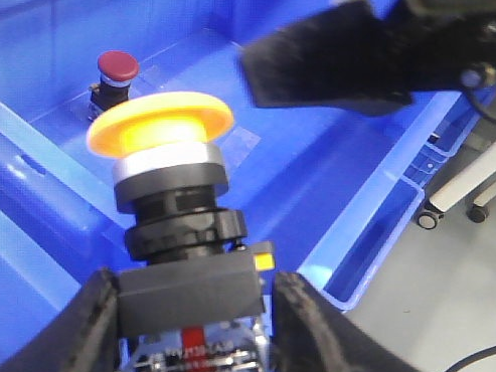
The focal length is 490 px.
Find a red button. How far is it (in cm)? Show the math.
Pixel: (118, 64)
Edge pixels: (103, 54), (133, 76)
Apparent span = √((133 - 103)² + (76 - 54)²) = 37 px
Actual span ≈ 3.6 cm
Depth = focal length · actual span / apparent span = 490 · 3.6 / 37 = 47.7 cm
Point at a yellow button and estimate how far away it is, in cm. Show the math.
Pixel: (165, 118)
Edge pixels: (87, 135), (229, 108)
Apparent span = √((229 - 87)² + (135 - 108)²) = 145 px
Actual span ≈ 3.4 cm
Depth = focal length · actual span / apparent span = 490 · 3.4 / 145 = 11.5 cm
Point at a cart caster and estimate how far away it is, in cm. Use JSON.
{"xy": [478, 213], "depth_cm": 166.7}
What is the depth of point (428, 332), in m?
1.37
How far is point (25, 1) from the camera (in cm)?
39.6
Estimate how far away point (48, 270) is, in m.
0.22
